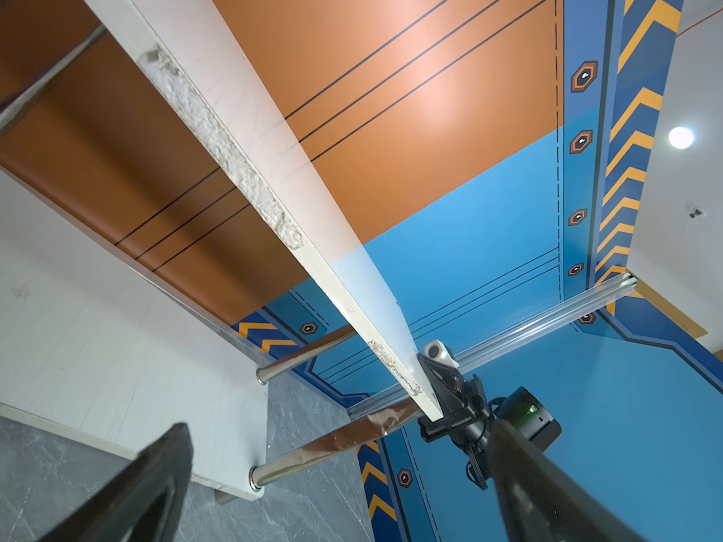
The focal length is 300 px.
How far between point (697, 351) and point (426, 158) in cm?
83.9

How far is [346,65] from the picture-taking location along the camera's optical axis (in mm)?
423

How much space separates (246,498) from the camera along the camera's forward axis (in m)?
0.43

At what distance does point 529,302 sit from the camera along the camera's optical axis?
3.037 feet

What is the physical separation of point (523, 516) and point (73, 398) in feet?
1.23

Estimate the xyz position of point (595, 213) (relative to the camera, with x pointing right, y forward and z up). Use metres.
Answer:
(0.543, 0.748, 0.127)

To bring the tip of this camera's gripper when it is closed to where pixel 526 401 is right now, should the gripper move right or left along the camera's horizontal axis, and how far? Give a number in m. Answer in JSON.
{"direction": "right", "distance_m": 0.239}

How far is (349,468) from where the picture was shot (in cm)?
85.2

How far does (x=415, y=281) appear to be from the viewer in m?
0.75

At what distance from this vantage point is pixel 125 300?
1.208 feet

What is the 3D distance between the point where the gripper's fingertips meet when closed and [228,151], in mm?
142

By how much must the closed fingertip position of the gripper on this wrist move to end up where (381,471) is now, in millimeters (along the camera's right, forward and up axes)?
(63, 859, -527)

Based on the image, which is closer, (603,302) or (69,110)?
(69,110)

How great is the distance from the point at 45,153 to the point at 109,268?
0.610 feet

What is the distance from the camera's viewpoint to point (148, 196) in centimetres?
45.6

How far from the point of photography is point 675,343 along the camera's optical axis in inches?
32.80

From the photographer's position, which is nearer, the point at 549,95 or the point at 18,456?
the point at 18,456

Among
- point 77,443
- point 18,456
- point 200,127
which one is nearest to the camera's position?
point 200,127

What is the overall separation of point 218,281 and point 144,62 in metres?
0.52

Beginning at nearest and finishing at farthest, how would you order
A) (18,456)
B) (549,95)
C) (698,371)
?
(18,456) < (549,95) < (698,371)

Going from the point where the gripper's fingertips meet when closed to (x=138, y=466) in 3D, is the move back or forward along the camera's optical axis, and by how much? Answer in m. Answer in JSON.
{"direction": "back", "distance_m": 0.024}

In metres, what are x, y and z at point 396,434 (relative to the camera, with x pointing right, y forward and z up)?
(0.107, 0.995, -0.491)

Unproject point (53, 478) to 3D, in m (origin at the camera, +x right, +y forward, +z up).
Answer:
(-0.305, 0.282, -0.192)

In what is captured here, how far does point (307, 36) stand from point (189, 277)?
1.438 ft

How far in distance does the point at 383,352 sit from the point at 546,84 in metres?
0.51

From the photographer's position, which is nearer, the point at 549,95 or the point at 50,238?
the point at 50,238

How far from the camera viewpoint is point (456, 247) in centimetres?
70.8
